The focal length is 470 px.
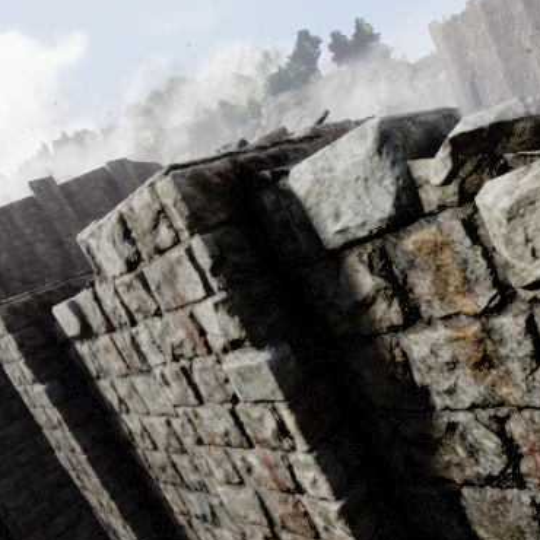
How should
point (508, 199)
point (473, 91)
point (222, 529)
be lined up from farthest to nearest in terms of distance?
1. point (473, 91)
2. point (222, 529)
3. point (508, 199)

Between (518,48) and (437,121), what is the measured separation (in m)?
67.3

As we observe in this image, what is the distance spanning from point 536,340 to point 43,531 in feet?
30.0

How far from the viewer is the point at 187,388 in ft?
10.5

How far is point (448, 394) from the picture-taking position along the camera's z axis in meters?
2.19

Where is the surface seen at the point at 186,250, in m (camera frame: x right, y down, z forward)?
(-0.43, -0.09, 2.58)

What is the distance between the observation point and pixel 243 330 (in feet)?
8.19

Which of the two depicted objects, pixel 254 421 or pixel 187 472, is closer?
pixel 254 421

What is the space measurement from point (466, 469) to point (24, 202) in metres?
29.4

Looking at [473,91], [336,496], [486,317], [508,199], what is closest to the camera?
[508,199]

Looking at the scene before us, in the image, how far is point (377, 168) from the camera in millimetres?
2009

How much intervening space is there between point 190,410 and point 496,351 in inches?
84.8

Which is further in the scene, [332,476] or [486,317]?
[332,476]

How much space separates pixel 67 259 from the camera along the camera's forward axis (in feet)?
92.2

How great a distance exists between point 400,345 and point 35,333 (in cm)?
495

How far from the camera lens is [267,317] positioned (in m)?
2.56

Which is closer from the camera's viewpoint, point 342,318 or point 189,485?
point 342,318

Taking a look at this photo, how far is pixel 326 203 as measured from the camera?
2.27 metres

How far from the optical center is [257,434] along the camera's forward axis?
2.79 m

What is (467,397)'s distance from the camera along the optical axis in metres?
2.12

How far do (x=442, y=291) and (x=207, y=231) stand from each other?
3.98 feet

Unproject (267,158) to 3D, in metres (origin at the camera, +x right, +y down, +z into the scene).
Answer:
(0.01, -0.65, 2.88)

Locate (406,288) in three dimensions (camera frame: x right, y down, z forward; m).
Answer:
(0.65, 0.09, 2.16)
